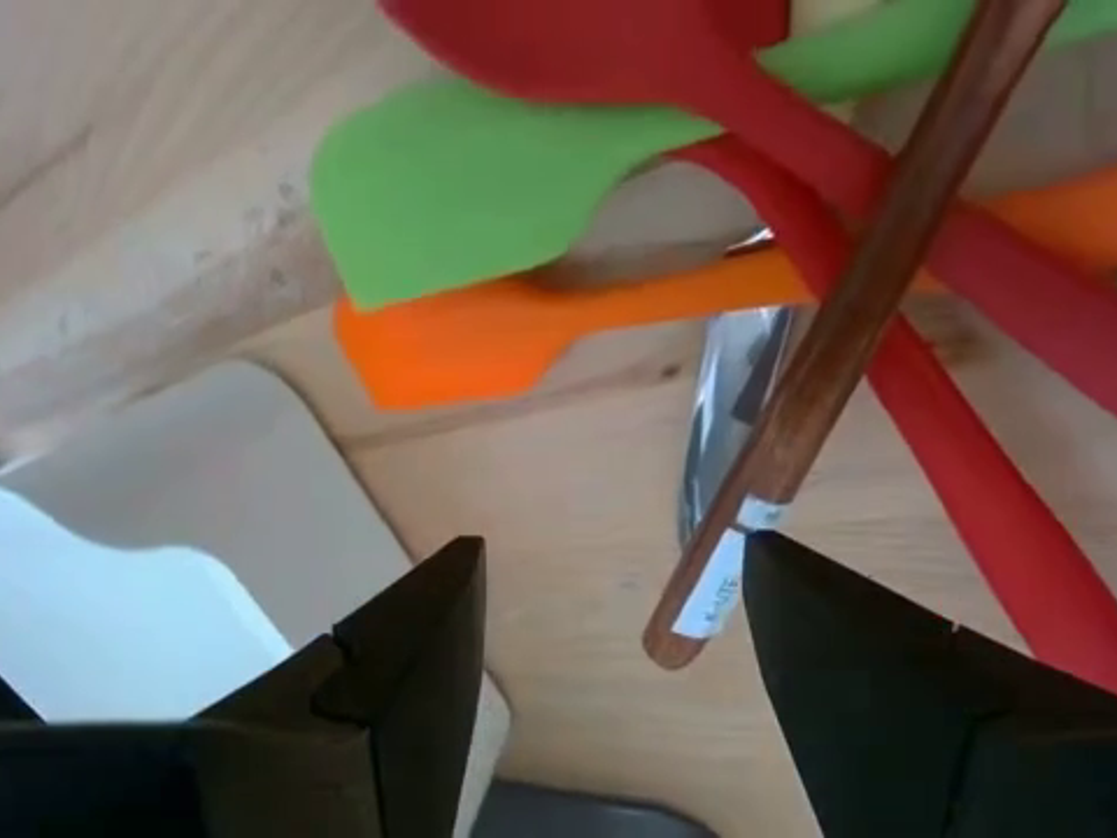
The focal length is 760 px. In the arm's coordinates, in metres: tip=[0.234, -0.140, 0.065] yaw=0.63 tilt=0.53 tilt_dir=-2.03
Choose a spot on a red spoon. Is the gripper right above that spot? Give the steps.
Red spoon: at (557, 50)
Spot straight below the gripper: (735, 357)
Gap right in the image ≈ -0.030 m
Gap up in the image ≈ 0.060 m
Image right, in the arm's axes = (cos(yaw), sin(yaw)) = (cos(0.63), sin(0.63)) = (0.808, 0.589)
Image up, in the arm's axes = (-sin(yaw), cos(yaw)) = (-0.589, 0.808)
Move = gap right * image right + gap up * image up = -0.030 * (0.808, 0.589) + 0.060 * (-0.589, 0.808) = (-0.060, 0.031) m
New position = tip + move = (0.234, -0.140) + (-0.060, 0.031) = (0.174, -0.109) m
Distance to move = sqrt((-0.060)^2 + 0.031^2) = 0.068 m
Lined up (within 0.02 m)? 0.068 >= 0.02, so no
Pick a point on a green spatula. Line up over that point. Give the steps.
Green spatula: at (464, 175)
Spot straight below the gripper: (735, 357)
Gap right in the image ≈ -0.050 m
Gap up in the image ≈ 0.038 m
Image right, in the arm's axes = (cos(yaw), sin(yaw)) = (cos(0.63), sin(0.63)) = (0.808, 0.589)
Image up, in the arm's axes = (-sin(yaw), cos(yaw)) = (-0.589, 0.808)
Move = gap right * image right + gap up * image up = -0.050 * (0.808, 0.589) + 0.038 * (-0.589, 0.808) = (-0.063, 0.001) m
New position = tip + move = (0.234, -0.140) + (-0.063, 0.001) = (0.171, -0.139) m
Distance to move = sqrt((-0.063)^2 + 0.001^2) = 0.063 m
Lined up before moving (within 0.02 m)? 0.063 >= 0.02, so no
